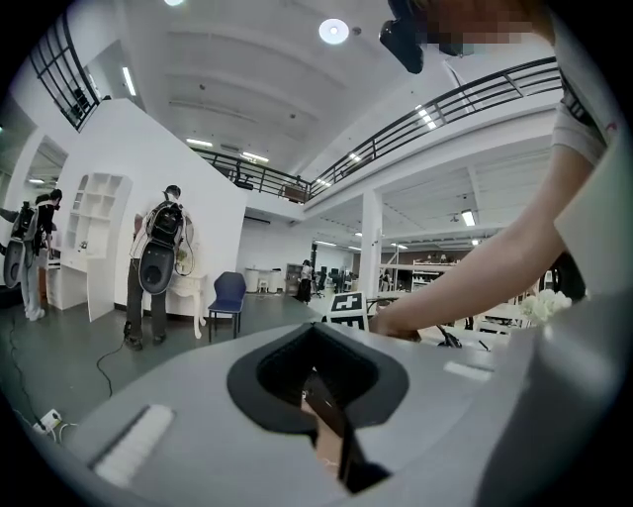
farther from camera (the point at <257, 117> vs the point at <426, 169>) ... point at <257, 117>
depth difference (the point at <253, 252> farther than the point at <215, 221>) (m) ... 2.69
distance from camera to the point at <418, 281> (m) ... 5.98
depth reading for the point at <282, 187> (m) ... 4.57
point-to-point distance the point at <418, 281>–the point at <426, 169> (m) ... 6.08
